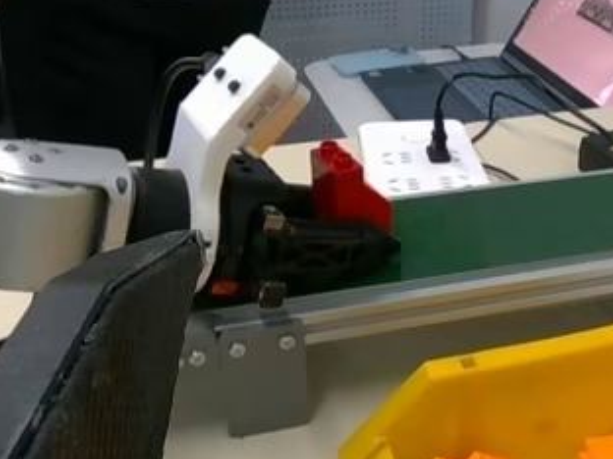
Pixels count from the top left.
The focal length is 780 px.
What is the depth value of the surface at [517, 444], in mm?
Estimated at 351 mm.
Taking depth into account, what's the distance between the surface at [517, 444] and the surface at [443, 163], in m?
Straight line: 0.307 m.
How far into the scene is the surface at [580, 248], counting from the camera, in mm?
The surface at [580, 248] sits about 403 mm away.
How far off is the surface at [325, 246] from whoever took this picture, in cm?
Its depth is about 37.1 cm.
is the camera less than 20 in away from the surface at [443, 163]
no
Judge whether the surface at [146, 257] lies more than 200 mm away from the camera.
no
